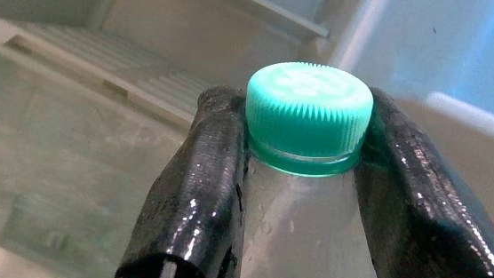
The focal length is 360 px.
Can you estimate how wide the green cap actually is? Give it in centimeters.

Close to 2.7 cm.

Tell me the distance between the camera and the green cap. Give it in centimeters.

I'd say 7.2 cm.

